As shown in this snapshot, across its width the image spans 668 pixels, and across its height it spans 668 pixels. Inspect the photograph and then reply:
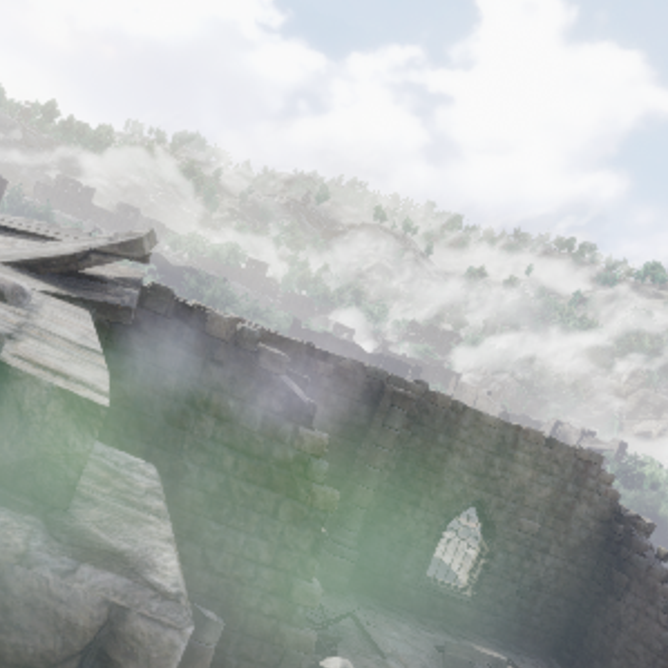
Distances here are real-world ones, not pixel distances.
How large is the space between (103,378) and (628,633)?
2589cm

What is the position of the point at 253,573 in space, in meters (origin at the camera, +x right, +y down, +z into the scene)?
(-1.46, 4.12, 12.46)

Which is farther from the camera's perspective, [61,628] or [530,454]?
[530,454]

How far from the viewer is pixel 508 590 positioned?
82.9 ft

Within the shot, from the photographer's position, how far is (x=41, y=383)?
1.86 meters

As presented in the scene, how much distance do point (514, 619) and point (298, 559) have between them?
607 inches

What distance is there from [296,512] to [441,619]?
14.2m

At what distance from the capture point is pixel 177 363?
464 inches

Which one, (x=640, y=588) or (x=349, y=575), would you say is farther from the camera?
(x=640, y=588)

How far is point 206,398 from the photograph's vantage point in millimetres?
11979

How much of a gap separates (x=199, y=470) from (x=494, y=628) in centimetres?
1697

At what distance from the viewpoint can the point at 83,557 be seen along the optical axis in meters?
1.68

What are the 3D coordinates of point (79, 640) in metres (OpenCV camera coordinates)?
(-0.59, 0.70, 1.61)

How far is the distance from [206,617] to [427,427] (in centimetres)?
1534

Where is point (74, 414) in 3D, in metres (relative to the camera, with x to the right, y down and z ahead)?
(-0.72, 0.22, 1.90)

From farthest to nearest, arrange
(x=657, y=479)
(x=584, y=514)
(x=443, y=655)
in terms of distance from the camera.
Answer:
(x=657, y=479) → (x=584, y=514) → (x=443, y=655)

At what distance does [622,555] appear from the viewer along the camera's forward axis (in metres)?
25.9

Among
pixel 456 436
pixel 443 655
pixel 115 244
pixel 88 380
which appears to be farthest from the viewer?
pixel 456 436

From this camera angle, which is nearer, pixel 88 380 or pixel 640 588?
pixel 88 380

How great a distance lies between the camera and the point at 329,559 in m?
22.5

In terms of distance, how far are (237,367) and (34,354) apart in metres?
9.92

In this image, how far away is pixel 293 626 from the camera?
12.8 metres

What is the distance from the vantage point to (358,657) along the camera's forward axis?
18.7 meters
